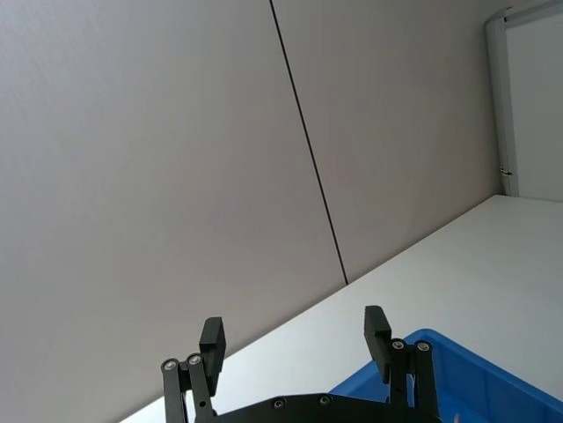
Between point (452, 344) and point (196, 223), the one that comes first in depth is point (452, 344).
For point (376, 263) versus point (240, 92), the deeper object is point (376, 263).
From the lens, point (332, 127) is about 55.2 centimeters away.
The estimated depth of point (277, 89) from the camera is 50.1 centimeters.
